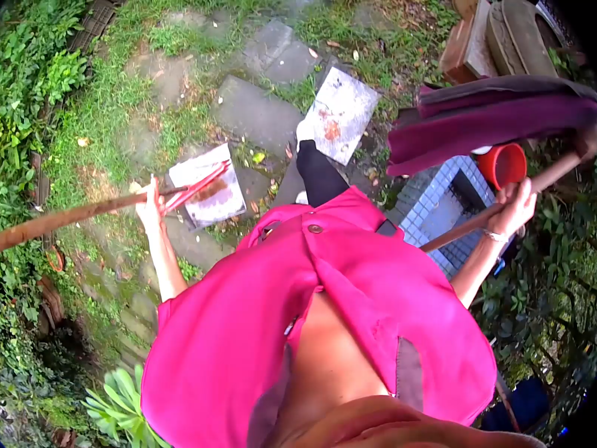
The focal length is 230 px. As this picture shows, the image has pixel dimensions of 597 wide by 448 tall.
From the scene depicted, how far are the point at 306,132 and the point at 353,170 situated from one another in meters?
0.35

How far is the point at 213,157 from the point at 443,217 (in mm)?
1429

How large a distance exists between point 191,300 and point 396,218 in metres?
1.10

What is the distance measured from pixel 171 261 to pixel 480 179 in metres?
1.46

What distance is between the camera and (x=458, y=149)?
194 millimetres

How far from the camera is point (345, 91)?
1108 mm

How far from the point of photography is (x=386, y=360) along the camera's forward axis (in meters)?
0.14

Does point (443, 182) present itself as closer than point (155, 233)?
No

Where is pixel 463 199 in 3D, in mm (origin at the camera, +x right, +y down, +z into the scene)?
(1171, -171, 1297)

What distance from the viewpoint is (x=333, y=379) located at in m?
0.13

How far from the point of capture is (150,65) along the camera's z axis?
1.03 m

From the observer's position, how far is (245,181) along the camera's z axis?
1313 millimetres

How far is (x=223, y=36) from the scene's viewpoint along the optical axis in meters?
0.94

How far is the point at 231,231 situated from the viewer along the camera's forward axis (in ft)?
4.53

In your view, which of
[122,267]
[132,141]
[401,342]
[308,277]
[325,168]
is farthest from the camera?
[122,267]

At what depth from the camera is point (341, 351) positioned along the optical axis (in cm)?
15.3

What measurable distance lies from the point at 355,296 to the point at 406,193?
1.17 m

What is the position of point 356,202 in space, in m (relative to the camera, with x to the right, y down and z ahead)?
(0.130, -0.047, 0.496)

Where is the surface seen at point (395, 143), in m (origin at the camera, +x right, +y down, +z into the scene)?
(0.138, -0.111, 0.288)

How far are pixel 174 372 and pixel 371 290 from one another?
0.19m

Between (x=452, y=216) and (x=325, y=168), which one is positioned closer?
(x=325, y=168)

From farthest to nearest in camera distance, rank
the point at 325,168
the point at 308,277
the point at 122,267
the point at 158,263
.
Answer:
the point at 122,267, the point at 325,168, the point at 158,263, the point at 308,277

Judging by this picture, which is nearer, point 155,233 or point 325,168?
point 155,233
